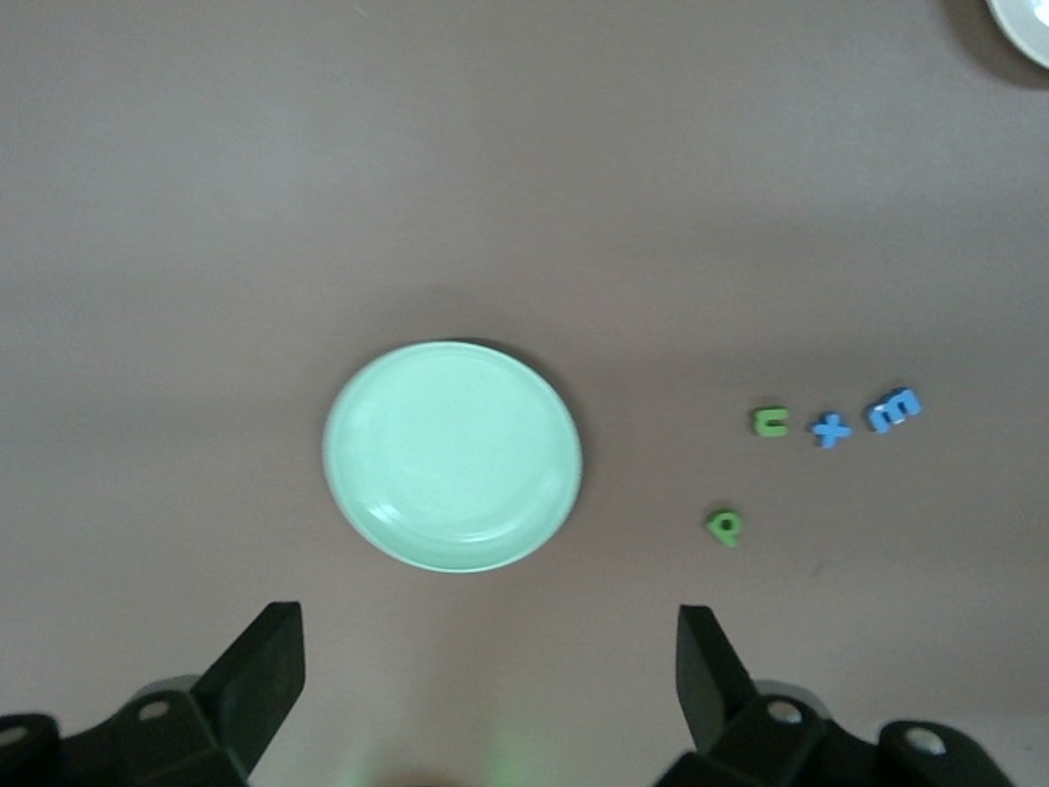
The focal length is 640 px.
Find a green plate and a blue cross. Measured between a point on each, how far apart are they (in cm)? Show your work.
Green plate: at (453, 454), depth ≈ 52.2 cm
Blue cross: at (828, 430), depth ≈ 51.1 cm
Gap in the image plane ≈ 30.5 cm
Depth gap = 52.2 − 51.1 = 1.1 cm
Distance = √(gap in the image plane² + depth gap²) = √(30.5² + 1.1²) = 30.5 cm
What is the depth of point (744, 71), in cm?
43.6
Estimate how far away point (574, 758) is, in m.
0.633
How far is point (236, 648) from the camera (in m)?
0.126
